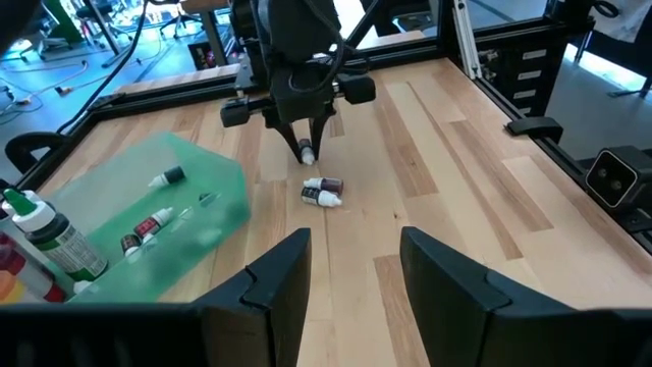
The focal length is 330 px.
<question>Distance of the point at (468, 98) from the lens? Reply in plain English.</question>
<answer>Looking through the camera, the point at (468, 98) is about 0.522 meters away.</answer>
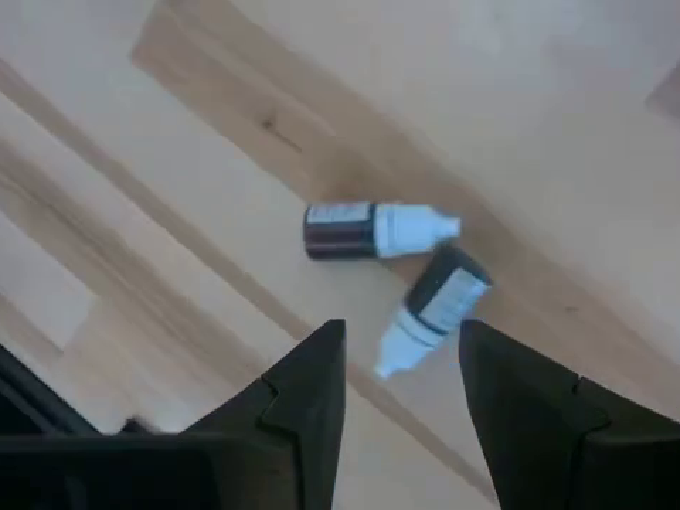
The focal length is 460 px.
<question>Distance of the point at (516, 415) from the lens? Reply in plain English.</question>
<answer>Looking through the camera, the point at (516, 415) is about 0.075 meters away.</answer>
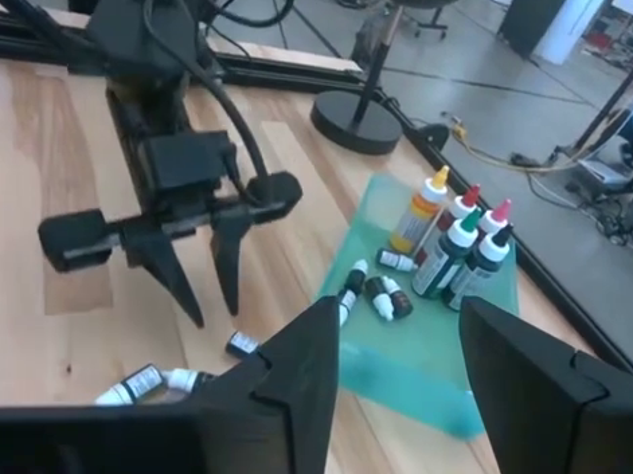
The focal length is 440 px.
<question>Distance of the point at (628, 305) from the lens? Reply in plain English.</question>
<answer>Looking through the camera, the point at (628, 305) is about 2.148 meters away.</answer>
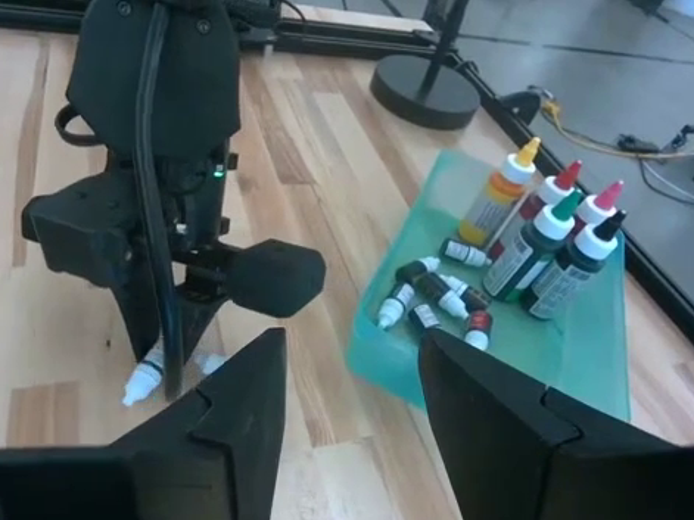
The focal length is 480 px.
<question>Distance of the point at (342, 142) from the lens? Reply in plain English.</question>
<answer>Looking through the camera, the point at (342, 142) is about 0.565 meters away.</answer>
